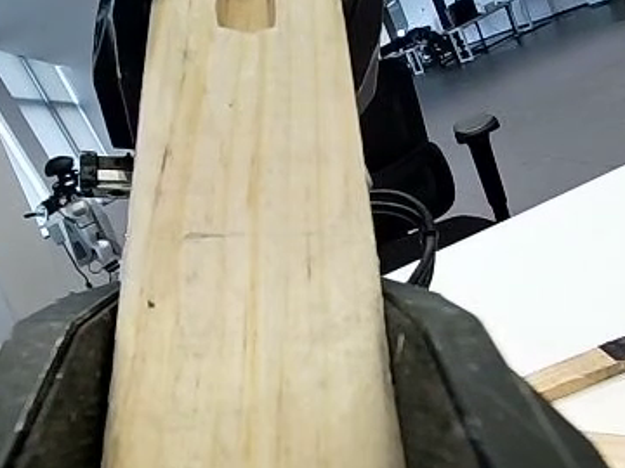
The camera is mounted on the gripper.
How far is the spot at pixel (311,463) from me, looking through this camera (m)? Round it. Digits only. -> 0.07
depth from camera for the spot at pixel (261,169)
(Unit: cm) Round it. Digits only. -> 9
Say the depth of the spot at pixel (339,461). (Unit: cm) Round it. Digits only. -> 7
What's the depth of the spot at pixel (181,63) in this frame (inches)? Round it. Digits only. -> 4
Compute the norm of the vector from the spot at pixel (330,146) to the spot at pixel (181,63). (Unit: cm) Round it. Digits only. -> 3
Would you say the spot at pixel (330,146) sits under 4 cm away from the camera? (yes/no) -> No
